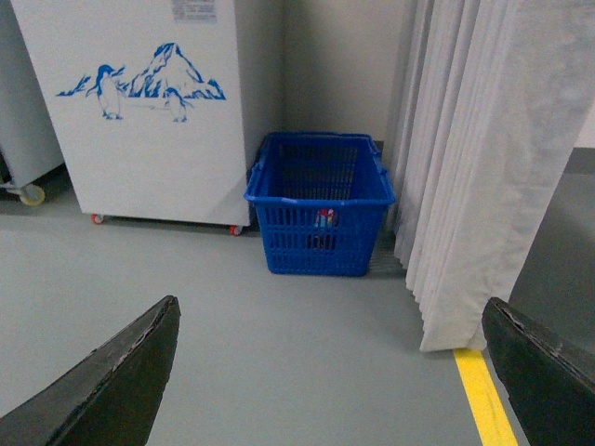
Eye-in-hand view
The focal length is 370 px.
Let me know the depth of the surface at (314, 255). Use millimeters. 893mm
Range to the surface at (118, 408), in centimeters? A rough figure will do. 7cm
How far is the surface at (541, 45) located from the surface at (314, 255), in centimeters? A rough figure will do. 59cm
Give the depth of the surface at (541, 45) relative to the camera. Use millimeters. 440mm
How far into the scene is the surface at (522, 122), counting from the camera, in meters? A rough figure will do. 0.49m
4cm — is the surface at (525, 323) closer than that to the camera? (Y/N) N
